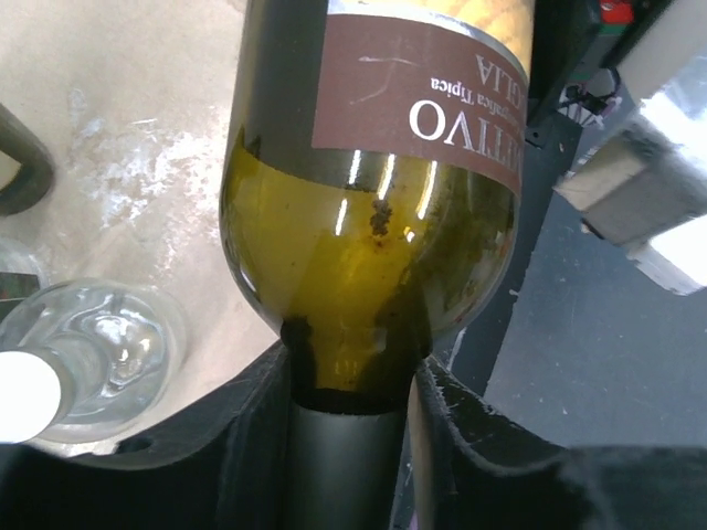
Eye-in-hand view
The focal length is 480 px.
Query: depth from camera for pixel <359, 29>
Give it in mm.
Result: 105
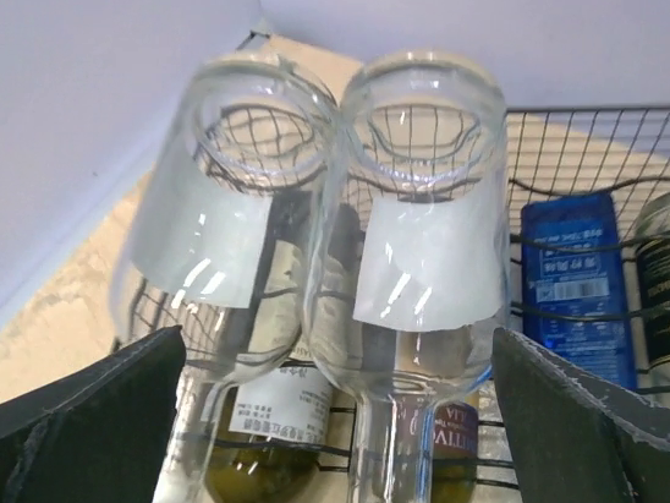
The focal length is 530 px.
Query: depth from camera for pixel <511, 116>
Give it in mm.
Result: 479
